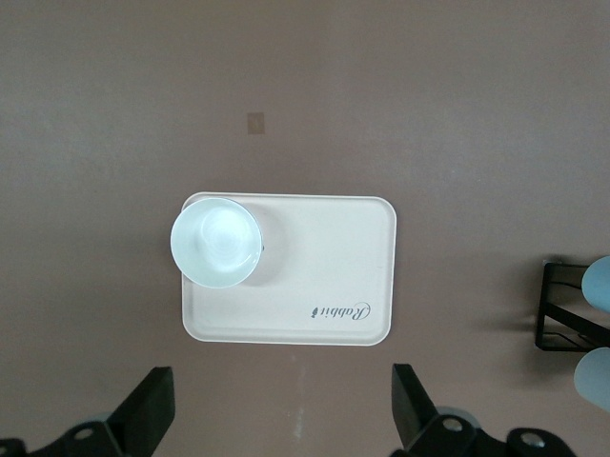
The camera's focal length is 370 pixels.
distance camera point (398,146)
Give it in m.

0.519 metres.

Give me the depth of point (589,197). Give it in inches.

20.8 inches.

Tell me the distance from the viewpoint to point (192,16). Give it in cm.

50.0 centimetres.

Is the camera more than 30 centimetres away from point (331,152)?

Yep.

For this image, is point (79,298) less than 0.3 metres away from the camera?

Nope.

